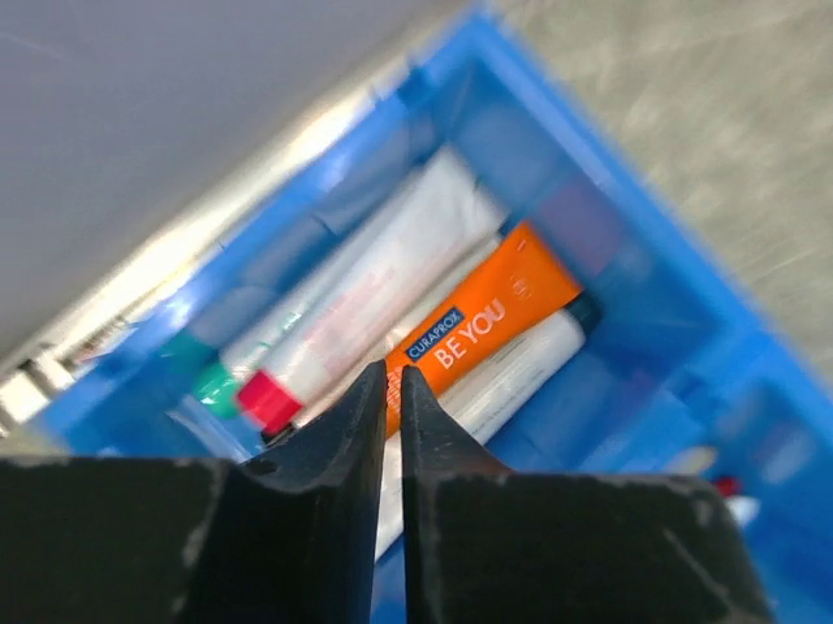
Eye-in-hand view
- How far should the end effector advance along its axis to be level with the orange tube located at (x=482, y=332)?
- 6.7 cm in the pointing direction.
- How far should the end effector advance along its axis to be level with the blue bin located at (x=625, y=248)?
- 6.4 cm in the pointing direction.
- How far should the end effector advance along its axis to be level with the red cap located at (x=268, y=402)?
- 2.9 cm in the pointing direction.
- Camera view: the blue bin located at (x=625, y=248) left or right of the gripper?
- Pretty sure it's right.
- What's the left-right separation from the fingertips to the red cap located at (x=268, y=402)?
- Probably 5.7 cm left.
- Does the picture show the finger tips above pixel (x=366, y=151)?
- No.
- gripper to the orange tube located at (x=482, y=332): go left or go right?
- Pretty sure it's right.
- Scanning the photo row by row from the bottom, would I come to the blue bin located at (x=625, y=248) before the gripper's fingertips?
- No.
